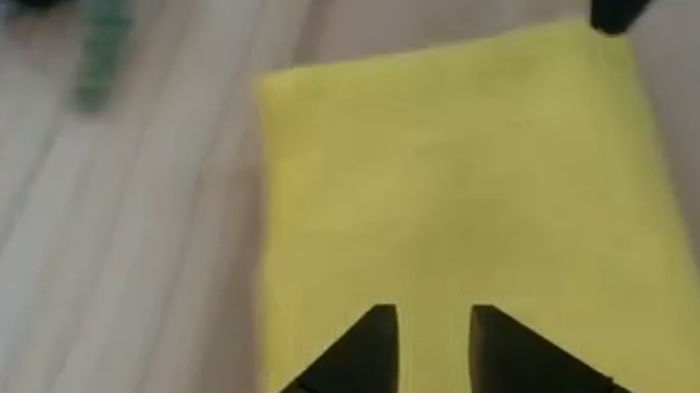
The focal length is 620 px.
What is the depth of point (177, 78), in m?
0.302
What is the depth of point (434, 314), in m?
0.218
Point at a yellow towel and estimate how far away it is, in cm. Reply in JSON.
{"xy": [470, 190], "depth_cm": 23.4}
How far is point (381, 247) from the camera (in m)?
0.232
